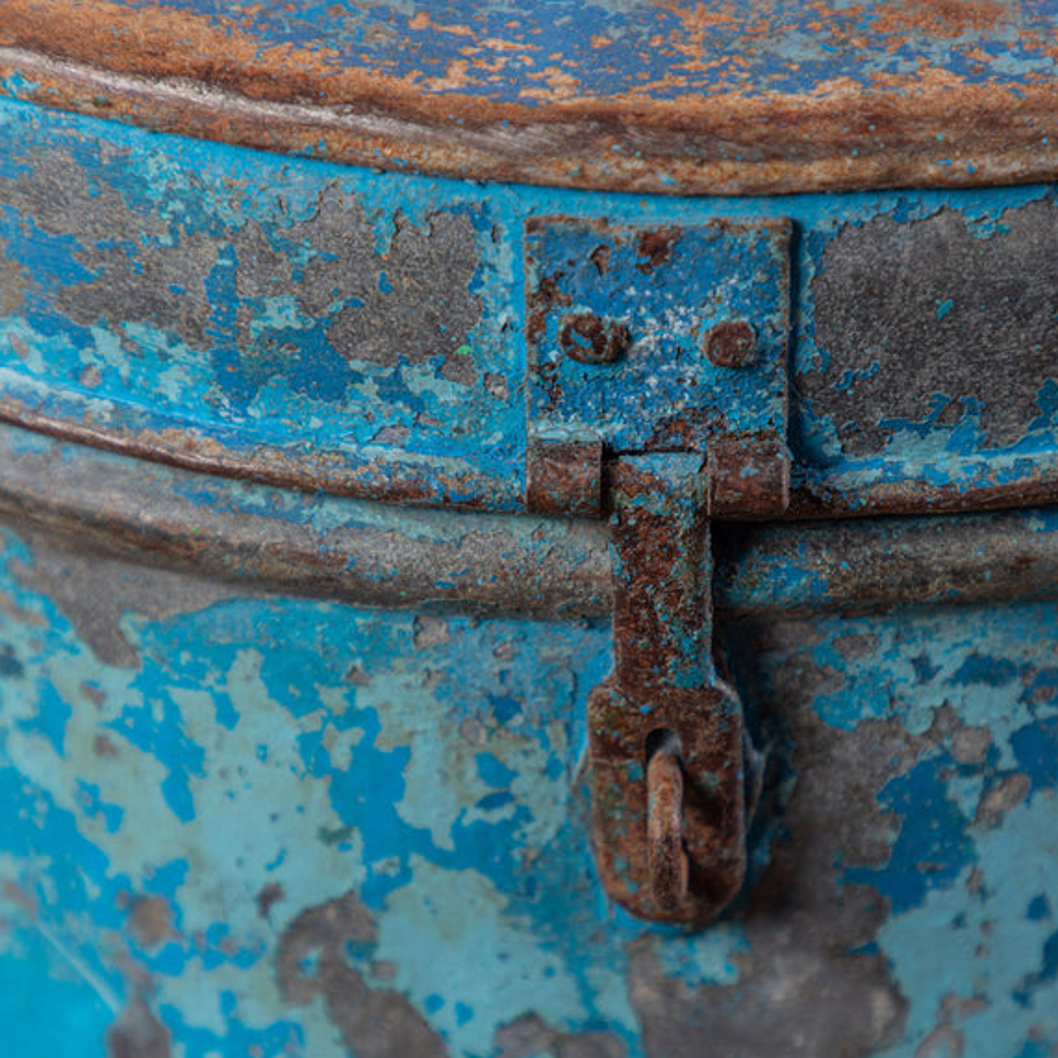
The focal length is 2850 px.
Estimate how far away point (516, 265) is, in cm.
29.2
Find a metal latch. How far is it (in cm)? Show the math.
Pixel: (662, 478)
Endpoints: (656, 228), (680, 923)
Span in pixels = √((680 − 656)² + (923 − 228)²) = 695 px
True span ≈ 7.3 cm
Distance = focal length × true span ÷ span in pixels = 2850 × 7.3 ÷ 695 = 29.9 cm
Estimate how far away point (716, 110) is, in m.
0.285
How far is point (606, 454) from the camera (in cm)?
30.0
